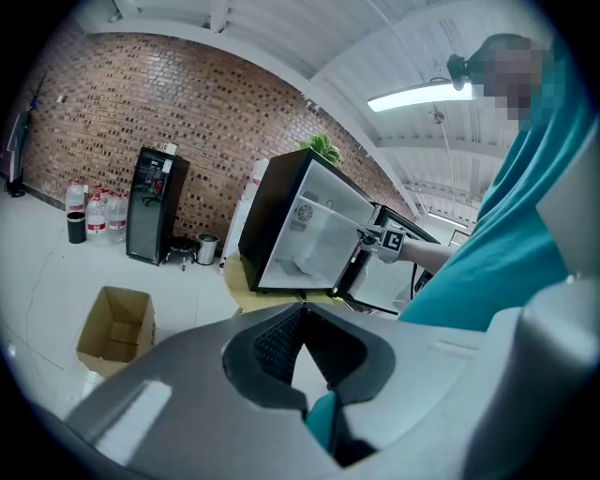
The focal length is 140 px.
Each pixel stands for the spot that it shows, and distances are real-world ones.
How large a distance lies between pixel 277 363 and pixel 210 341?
0.153 feet

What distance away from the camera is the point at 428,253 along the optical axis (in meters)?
0.30

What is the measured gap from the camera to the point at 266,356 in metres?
0.06

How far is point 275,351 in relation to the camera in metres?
0.07

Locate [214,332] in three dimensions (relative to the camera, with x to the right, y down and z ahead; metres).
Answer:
(-0.044, 0.050, 0.055)

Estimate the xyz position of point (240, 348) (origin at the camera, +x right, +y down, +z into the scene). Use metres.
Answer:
(-0.027, 0.050, 0.049)

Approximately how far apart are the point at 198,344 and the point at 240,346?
0.02m

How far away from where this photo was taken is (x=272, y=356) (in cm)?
6.6

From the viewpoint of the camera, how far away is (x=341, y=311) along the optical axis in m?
0.09

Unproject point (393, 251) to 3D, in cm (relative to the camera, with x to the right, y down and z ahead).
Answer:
(23.2, 4.7, 32.2)

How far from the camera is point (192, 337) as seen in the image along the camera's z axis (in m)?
0.05

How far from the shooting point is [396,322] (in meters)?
0.07

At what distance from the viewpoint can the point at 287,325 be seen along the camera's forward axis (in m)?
0.08

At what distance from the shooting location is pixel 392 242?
32.6 cm

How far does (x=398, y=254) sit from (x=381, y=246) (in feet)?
0.17
